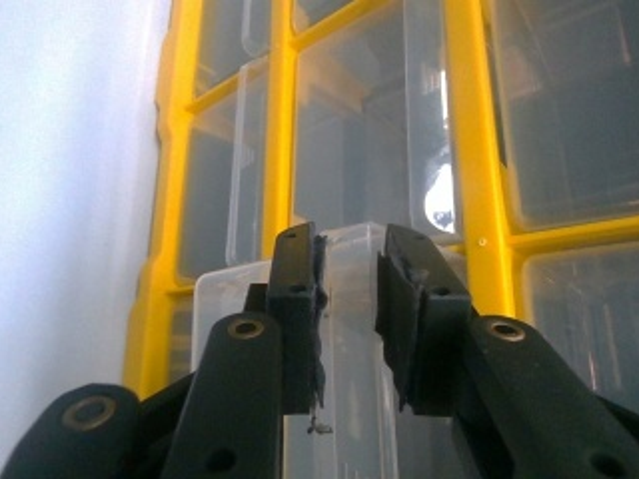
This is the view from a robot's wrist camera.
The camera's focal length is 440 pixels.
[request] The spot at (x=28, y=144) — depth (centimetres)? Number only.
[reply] 22.8
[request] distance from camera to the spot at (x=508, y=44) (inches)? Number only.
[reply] 6.1
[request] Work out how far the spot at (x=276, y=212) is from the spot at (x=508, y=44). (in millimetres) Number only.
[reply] 112
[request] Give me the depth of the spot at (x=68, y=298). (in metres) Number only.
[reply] 0.232
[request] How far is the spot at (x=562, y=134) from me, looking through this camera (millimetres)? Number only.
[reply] 136
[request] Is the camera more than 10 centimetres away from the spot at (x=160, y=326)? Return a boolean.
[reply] True
